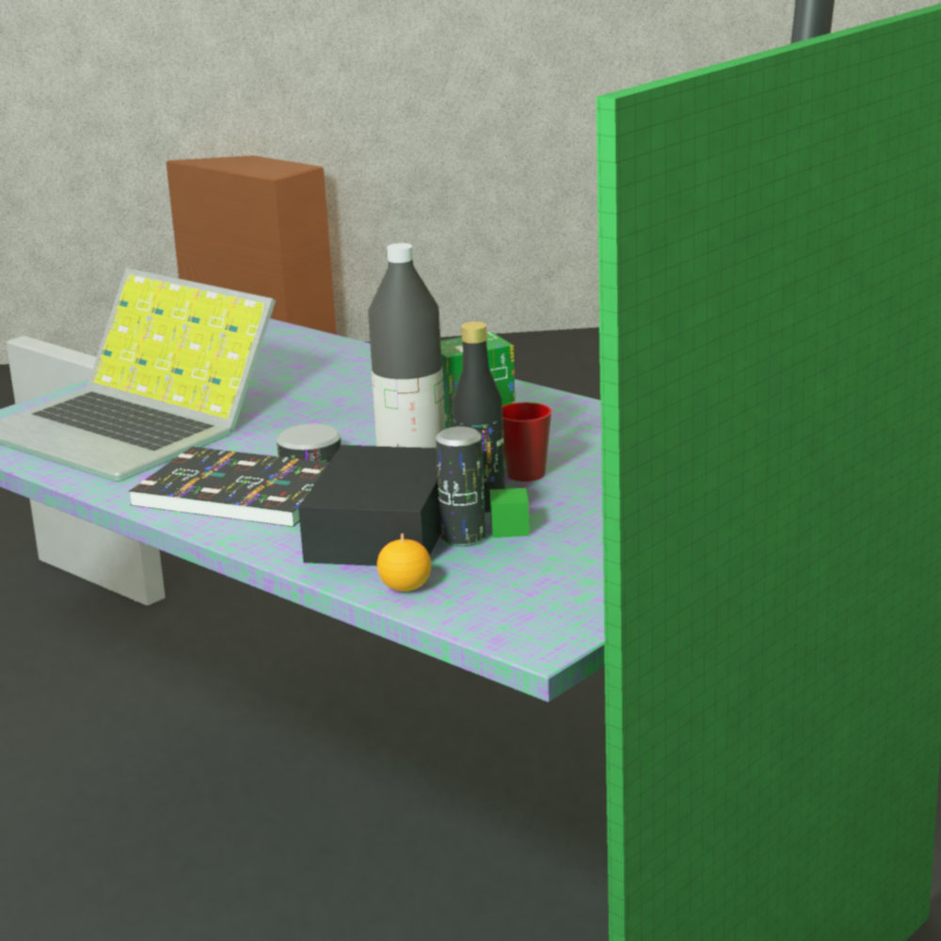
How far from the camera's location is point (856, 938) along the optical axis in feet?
7.321

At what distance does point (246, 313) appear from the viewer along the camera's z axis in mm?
2451

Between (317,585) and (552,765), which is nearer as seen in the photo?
(317,585)

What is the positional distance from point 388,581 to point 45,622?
5.268 ft

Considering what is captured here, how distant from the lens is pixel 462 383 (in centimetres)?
209.4

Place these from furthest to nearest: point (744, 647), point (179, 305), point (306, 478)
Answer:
point (179, 305) > point (306, 478) > point (744, 647)

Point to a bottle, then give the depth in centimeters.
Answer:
(406, 356), 212.8 centimeters

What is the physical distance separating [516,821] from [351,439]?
679 mm

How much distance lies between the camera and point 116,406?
251.7 centimetres

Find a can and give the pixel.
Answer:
(460, 486)

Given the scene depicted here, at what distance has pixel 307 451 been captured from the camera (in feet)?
7.480

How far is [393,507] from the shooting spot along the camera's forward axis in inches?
78.21

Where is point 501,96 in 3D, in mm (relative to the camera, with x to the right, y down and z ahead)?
(81, -995, 4643)

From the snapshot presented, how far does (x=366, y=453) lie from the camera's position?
7.040ft

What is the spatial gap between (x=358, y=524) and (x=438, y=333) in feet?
0.961

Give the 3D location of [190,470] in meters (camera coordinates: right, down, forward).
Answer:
(-0.362, 0.001, 2.255)

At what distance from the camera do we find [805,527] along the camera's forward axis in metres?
1.880

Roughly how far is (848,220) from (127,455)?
1.031 metres

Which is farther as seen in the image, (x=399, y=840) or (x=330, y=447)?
(x=399, y=840)
